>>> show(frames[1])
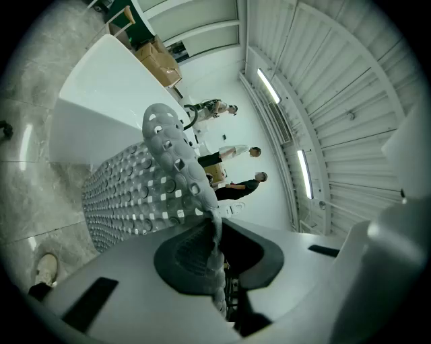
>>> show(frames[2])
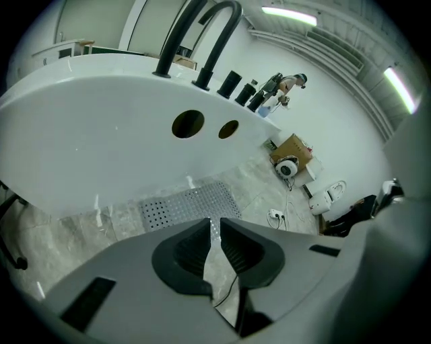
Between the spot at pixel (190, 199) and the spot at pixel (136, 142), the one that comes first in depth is the spot at pixel (136, 142).
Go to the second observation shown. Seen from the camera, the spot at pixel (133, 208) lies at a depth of 0.42 metres.
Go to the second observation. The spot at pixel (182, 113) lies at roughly 0.24 metres from the camera.
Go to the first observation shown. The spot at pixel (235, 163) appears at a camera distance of 3.31 metres.
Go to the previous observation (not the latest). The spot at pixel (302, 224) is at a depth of 2.50 metres.
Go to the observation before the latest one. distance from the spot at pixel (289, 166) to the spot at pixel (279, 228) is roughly 2.29 metres
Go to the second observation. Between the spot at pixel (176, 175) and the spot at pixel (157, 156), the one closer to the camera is the spot at pixel (157, 156).
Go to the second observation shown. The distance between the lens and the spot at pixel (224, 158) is 0.67 metres.
